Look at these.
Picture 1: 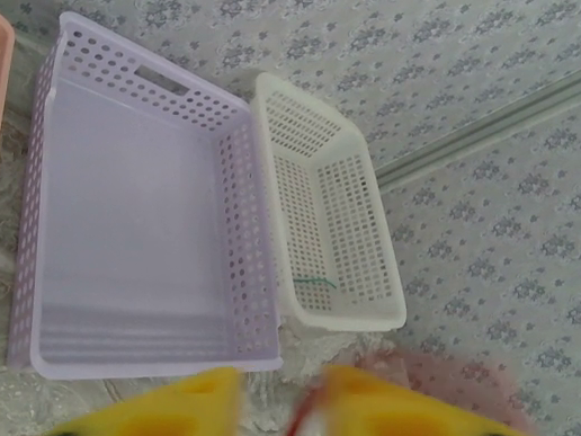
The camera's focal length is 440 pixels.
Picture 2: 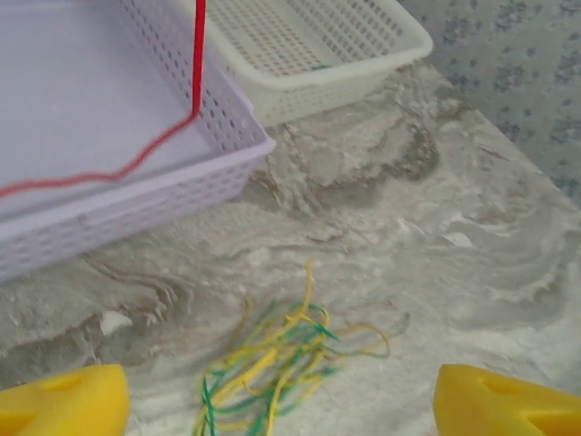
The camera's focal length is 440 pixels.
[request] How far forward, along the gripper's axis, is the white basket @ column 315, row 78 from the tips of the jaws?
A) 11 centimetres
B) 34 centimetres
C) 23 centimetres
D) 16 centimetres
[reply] B) 34 centimetres
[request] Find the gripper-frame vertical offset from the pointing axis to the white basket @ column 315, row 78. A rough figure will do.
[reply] 2 centimetres up
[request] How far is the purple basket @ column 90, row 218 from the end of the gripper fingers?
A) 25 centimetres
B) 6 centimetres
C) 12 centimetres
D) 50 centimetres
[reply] A) 25 centimetres
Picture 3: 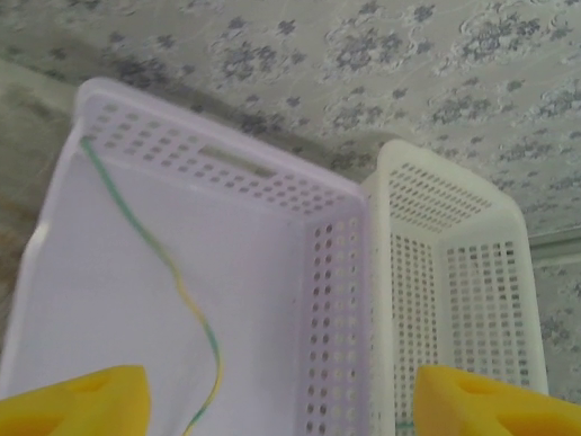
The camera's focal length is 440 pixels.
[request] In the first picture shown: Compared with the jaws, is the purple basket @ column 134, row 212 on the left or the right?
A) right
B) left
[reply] B) left
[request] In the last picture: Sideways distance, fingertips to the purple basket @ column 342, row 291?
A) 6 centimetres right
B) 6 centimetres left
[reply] A) 6 centimetres right
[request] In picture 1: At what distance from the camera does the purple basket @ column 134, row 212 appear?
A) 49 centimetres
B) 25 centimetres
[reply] A) 49 centimetres
